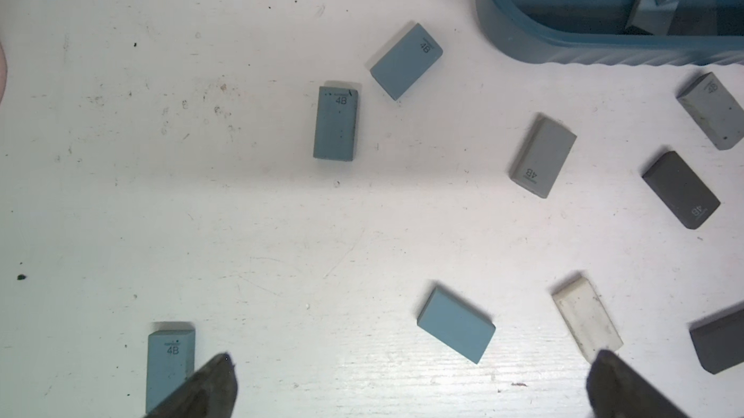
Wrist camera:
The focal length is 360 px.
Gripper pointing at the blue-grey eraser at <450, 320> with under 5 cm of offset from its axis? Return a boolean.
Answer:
False
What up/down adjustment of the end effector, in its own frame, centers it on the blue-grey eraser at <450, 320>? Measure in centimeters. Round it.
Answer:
Down by 9 cm.
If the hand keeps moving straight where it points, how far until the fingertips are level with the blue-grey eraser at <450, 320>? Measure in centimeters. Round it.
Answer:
10 cm.
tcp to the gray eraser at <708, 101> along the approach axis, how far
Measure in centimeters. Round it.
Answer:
17 cm.
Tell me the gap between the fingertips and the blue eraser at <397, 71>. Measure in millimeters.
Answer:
178 mm.
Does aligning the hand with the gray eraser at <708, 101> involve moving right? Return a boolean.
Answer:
True
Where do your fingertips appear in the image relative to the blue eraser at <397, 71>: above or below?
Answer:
Below.
